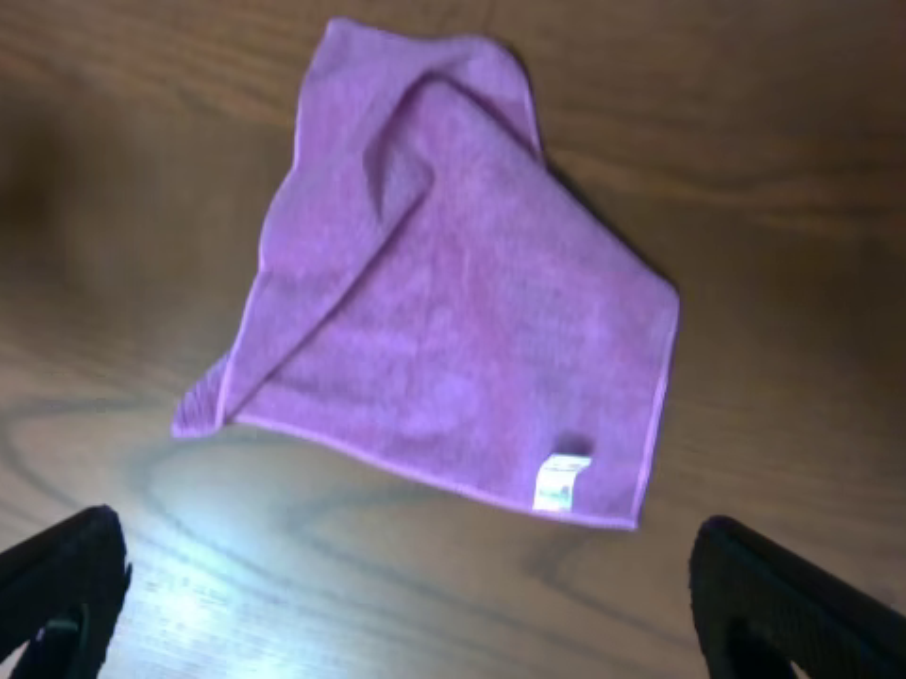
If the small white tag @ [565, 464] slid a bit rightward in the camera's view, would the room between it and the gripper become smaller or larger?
larger

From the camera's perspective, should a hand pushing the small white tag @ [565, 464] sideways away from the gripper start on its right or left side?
left

